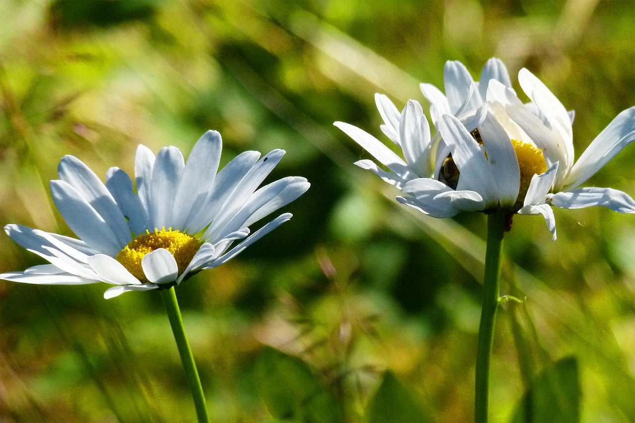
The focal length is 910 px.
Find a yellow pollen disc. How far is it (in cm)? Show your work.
Pixel: (156, 242)
Endpoints: (115, 258), (199, 241)
Apparent span = √((199 - 115)² + (258 - 241)²) = 86 px
Actual span ≈ 1.6 cm
Depth = focal length · actual span / apparent span = 910 · 1.6 / 86 = 16.9 cm
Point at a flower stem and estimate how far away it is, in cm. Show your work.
Pixel: (487, 313)
Endpoints: (478, 420), (499, 212)
Apparent span = √((499 - 478)² + (420 - 212)²) = 209 px
Actual span ≈ 3.6 cm
Depth = focal length · actual span / apparent span = 910 · 3.6 / 209 = 15.7 cm
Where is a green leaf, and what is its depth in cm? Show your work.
Pixel: (552, 395)
Endpoints: (514, 422), (577, 370)
Apparent span = √((577 - 514)² + (422 - 370)²) = 82 px
Actual span ≈ 1.6 cm
Depth = focal length · actual span / apparent span = 910 · 1.6 / 82 = 17.8 cm
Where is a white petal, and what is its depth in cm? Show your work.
Pixel: (550, 111)
Endpoints: (524, 68), (573, 163)
Apparent span = √((573 - 524)² + (163 - 68)²) = 107 px
Actual span ≈ 2.0 cm
Depth = focal length · actual span / apparent span = 910 · 2.0 / 107 = 17.0 cm
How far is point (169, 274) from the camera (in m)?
0.15
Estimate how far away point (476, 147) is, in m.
0.15
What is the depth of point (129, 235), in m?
0.18
